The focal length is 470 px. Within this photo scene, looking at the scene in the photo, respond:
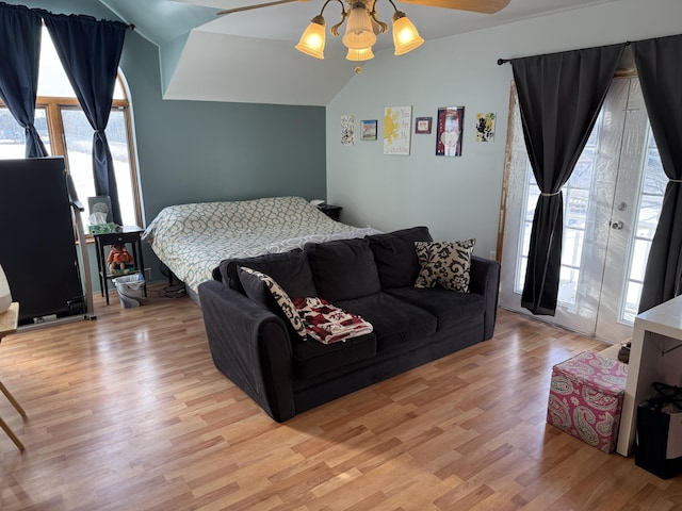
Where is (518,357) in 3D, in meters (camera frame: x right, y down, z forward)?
(1.29, 0.74, 3.40)

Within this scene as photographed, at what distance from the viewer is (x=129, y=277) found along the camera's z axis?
4.63 meters

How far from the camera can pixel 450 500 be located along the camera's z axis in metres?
2.05

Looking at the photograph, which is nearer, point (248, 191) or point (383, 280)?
point (383, 280)

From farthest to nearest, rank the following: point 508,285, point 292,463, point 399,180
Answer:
point 399,180
point 508,285
point 292,463

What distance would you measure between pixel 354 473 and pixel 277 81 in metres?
4.27

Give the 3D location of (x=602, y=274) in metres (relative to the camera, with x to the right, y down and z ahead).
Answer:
(1.99, 0.14, 3.57)

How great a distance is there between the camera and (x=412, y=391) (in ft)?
9.68

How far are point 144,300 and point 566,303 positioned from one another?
3858 millimetres

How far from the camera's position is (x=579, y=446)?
95.1 inches

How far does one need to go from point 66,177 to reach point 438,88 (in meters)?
3.41

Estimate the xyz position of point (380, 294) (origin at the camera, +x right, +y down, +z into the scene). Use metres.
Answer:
(0.30, 0.29, 3.53)

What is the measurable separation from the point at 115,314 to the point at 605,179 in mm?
4222

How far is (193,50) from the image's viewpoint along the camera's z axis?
432 cm

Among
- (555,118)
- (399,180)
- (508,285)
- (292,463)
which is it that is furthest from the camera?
(399,180)

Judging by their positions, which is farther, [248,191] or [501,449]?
[248,191]

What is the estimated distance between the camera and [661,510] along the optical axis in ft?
6.55

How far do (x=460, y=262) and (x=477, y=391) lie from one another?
100cm

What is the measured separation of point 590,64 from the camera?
3330 mm

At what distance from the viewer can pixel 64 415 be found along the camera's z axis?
2.70m

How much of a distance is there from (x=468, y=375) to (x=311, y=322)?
1.15 m

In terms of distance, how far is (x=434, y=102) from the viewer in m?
4.60

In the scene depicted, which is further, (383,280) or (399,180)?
(399,180)
